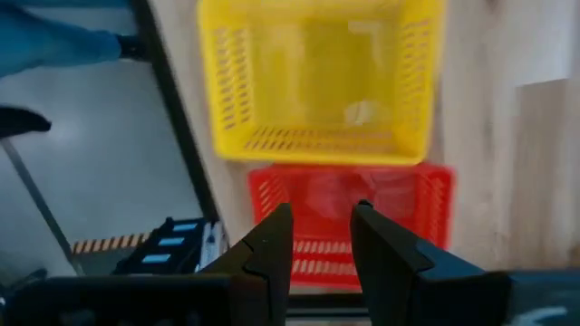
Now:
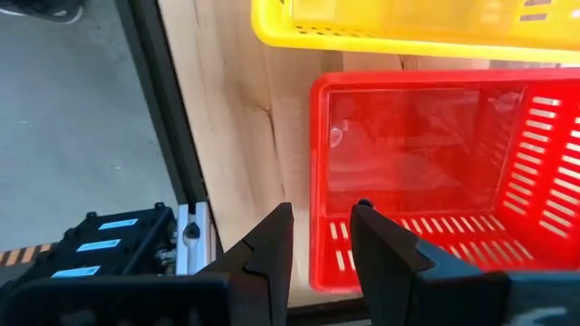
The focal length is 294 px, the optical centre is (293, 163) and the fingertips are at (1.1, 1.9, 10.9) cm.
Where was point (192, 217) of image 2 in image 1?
[212, 231]
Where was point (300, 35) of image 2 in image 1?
[246, 152]
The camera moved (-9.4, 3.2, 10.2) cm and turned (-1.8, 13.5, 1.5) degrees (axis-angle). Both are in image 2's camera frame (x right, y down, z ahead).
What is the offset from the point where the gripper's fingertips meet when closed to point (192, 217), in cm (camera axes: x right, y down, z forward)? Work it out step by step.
In image 1: (212, 231)
Lens distortion: small
Corrected for the turn = (212, 231) rotated by (1.8, -13.5, -1.5) degrees = (134, 231)
Disparity in x = 134 − 192 = -58 px
Pixels from centre = 134 − 293 = -159 px
Depth = (focal length × move right − pixels from centre × move ahead) ÷ disparity = (294 × (-9.4) − (-159) × 10.2) ÷ (-58) = (-2763.6 − (-1621.8)) ÷ (-58) = -1141.8 ÷ (-58) = 19.7 cm
Right of the camera = (x − centre x) × depth ÷ focal length = (192 − 293) × 19.7 ÷ 294 = -6.8 cm
Down from the camera = (y − centre y) × depth ÷ focal length = (217 − 163) × 19.7 ÷ 294 = 3.6 cm
Offset = (right, down, depth) − fingertips = (-6.8, 3.6, 19.7) − (1.1, 1.9, 10.9) = (-7.9, 1.7, 8.8) cm
Between the fingers? no
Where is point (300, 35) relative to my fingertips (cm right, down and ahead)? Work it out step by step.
In image 1: (246, 152)
Lens distortion: small
Corrected for the turn = (246, 152) rotated by (1.8, -13.5, -1.5) degrees = (170, 144)
Disparity in x = 170 − 300 = -130 px
Pixels from centre = 170 − 293 = -123 px
Depth = (focal length × move right − pixels from centre × move ahead) ÷ disparity = (294 × (-9.4) − (-123) × 10.2) ÷ (-130) = (-2763.6 − (-1254.6)) ÷ (-130) = -1509 ÷ (-130) = 11.6 cm
Right of the camera = (x − centre x) × depth ÷ focal length = (300 − 293) × 11.6 ÷ 294 = 0.3 cm
Down from the camera = (y − centre y) × depth ÷ focal length = (35 − 163) × 11.6 ÷ 294 = -5.1 cm
Offset = (right, down, depth) − fingertips = (0.3, -5.1, 11.6) − (1.1, 1.9, 10.9) = (-0.8, -7.0, 0.7) cm
Between the fingers? no
